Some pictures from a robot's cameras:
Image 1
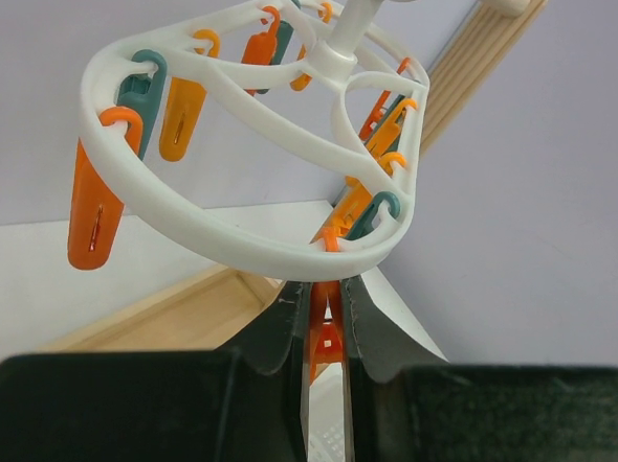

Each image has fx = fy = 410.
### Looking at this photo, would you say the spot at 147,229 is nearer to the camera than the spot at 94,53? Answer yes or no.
no

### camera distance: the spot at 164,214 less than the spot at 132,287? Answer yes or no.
yes

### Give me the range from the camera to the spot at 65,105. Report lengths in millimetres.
511 mm

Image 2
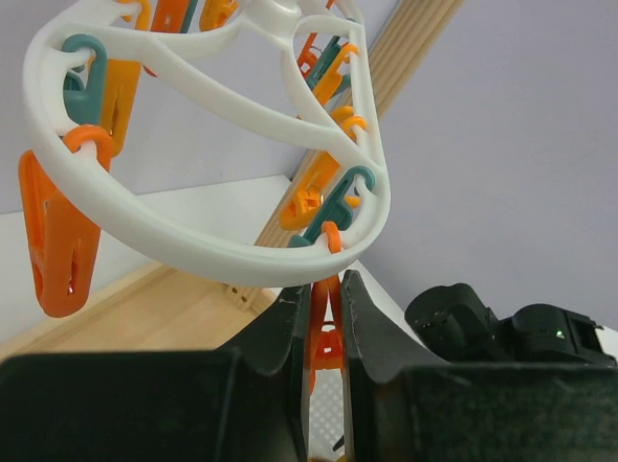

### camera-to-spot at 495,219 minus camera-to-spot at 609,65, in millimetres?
162 mm

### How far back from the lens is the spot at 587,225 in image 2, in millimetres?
686 mm

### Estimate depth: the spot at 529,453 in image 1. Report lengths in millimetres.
29 mm

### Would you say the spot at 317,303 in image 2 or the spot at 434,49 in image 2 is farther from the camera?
the spot at 434,49 in image 2

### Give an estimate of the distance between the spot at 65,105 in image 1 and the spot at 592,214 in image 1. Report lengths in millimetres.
822 mm

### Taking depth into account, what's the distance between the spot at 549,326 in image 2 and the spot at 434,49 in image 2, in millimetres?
612 mm

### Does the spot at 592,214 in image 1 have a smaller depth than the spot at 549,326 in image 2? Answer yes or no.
no

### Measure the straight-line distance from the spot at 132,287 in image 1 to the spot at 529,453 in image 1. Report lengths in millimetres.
664 mm

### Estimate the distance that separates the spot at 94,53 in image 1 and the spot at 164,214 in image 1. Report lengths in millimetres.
480 mm

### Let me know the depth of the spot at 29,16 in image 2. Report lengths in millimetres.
437 mm

